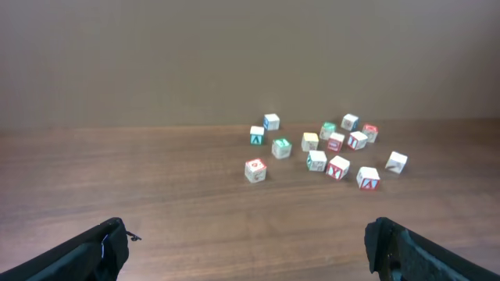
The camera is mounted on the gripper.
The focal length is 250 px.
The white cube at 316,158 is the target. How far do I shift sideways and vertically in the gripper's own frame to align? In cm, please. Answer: Right: 13.2cm, then down: 18.2cm
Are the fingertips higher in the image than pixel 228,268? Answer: Yes
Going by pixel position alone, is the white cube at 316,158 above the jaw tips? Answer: Yes
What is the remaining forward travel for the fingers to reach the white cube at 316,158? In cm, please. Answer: Approx. 36.9cm
